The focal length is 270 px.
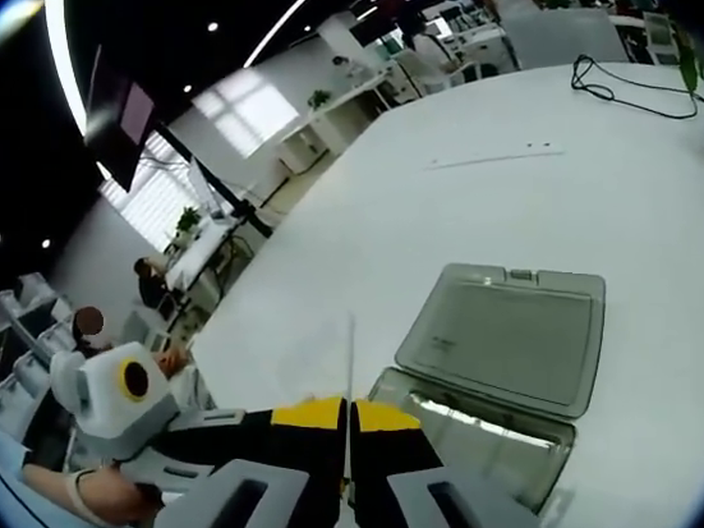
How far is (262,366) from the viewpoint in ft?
1.268

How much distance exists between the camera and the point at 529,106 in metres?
0.427

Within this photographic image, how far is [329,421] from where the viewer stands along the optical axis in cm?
8.3

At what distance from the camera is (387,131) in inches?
32.42

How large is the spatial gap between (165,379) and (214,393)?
339mm

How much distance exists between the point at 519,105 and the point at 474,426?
640mm

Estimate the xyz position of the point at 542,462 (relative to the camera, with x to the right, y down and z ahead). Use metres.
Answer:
(0.136, 0.137, 0.115)

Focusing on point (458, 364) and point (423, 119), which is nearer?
point (458, 364)

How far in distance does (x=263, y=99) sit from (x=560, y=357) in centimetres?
548.9

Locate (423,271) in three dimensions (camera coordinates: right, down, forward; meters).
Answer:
(0.087, 0.009, 0.322)

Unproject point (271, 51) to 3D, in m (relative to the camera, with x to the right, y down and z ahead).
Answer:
(-1.600, -4.343, 4.056)

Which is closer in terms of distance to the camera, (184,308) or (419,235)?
(419,235)

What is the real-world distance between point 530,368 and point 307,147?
189.45 inches

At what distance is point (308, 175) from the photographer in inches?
162.08

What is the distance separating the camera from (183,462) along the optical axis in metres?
0.098

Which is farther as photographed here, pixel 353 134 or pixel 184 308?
pixel 353 134

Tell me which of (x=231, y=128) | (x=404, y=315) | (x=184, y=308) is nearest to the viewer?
(x=404, y=315)

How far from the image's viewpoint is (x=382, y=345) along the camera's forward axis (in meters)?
0.284

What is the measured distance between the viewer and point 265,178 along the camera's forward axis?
4484 millimetres

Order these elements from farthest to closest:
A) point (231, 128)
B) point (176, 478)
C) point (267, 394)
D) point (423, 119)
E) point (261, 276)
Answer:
point (231, 128), point (423, 119), point (261, 276), point (267, 394), point (176, 478)

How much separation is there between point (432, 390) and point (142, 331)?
9.857ft

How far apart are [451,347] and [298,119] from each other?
5397mm

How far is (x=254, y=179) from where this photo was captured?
4393 mm
